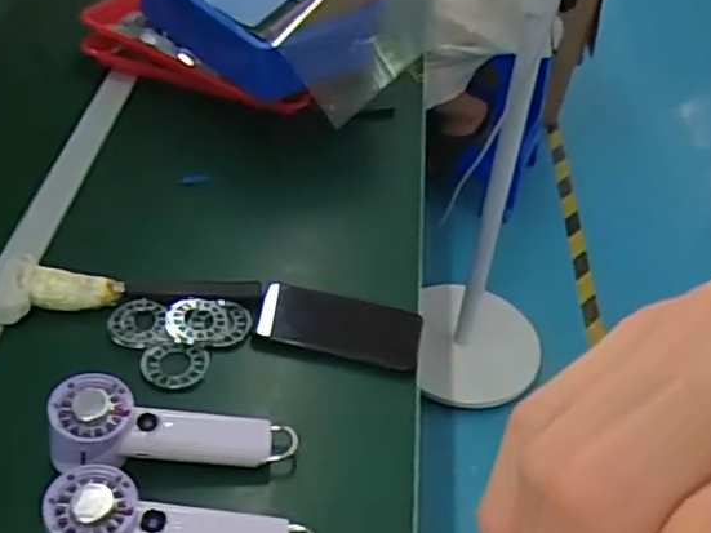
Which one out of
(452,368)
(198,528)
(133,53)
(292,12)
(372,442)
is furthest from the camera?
(452,368)

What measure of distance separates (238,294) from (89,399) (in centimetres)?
20.3

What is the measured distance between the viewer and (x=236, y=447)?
2.092 ft

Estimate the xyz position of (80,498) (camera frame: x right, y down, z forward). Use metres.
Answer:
(-0.194, 0.164, 0.546)

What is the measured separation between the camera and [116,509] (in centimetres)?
55.5

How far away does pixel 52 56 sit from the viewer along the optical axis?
64.35 inches

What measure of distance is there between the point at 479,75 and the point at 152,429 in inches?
60.58

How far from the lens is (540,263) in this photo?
2.169m

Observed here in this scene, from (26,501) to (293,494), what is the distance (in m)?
0.266

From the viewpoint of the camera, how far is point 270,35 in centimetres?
86.1

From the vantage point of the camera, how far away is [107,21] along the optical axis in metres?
1.044

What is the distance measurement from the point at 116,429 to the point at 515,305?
155.1 centimetres

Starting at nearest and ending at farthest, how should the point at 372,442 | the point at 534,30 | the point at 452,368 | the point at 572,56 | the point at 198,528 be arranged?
the point at 198,528, the point at 372,442, the point at 534,30, the point at 452,368, the point at 572,56

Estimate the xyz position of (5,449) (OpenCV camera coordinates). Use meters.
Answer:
(-0.329, 0.173, 0.725)

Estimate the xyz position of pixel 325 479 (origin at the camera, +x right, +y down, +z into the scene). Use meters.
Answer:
(-0.026, 0.183, 0.673)

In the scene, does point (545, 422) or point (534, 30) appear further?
point (534, 30)

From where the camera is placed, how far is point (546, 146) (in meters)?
2.512

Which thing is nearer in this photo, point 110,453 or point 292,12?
point 110,453

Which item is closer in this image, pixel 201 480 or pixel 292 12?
pixel 201 480

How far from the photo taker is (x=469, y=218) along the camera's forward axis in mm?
1900

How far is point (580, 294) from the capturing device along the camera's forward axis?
2091mm

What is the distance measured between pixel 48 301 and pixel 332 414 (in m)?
0.288

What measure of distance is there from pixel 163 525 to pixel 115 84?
0.678 m
